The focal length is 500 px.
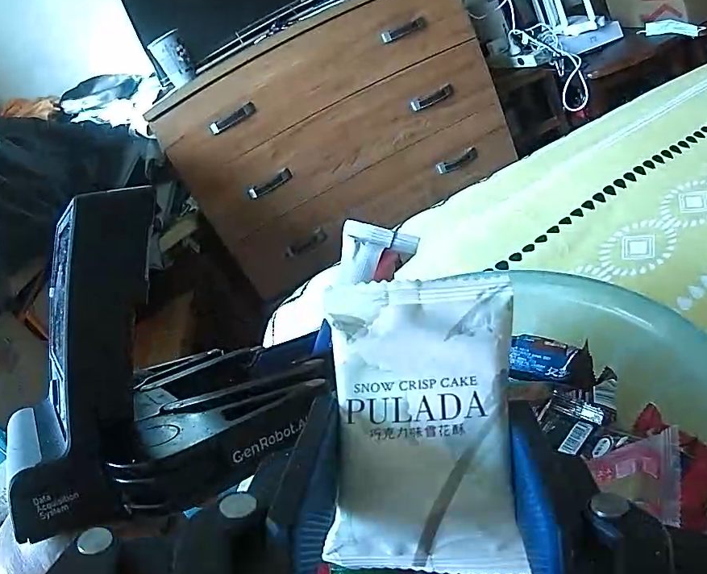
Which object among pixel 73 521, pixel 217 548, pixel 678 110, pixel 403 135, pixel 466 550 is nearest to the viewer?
pixel 217 548

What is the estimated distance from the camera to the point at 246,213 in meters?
1.146

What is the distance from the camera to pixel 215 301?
116.7 cm

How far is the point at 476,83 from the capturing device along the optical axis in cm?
110.9

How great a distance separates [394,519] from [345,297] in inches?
2.11

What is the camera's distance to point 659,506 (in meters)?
0.161

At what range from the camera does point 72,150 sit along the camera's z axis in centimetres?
98.8

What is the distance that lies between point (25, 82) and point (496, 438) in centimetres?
162.6

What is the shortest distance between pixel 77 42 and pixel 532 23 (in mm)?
1348

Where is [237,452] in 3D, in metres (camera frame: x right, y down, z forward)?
(-0.038, 0.052, 0.147)

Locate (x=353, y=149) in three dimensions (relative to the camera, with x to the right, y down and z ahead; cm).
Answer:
(-0.4, -32.2, 113.1)

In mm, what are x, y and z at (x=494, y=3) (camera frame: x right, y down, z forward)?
(392, -843, 1245)

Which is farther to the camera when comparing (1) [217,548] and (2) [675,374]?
(2) [675,374]

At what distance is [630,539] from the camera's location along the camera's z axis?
5.9 centimetres

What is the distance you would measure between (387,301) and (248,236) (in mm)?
1099

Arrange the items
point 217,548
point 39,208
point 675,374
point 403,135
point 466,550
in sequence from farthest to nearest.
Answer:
1. point 403,135
2. point 39,208
3. point 675,374
4. point 466,550
5. point 217,548

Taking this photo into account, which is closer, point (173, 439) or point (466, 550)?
point (466, 550)

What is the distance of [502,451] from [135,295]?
0.111 metres

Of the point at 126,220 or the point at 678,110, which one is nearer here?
the point at 126,220

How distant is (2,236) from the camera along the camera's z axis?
76.6cm

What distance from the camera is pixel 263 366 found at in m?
0.232

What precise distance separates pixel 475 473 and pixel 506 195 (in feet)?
1.761

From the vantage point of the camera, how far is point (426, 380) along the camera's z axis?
0.356 ft
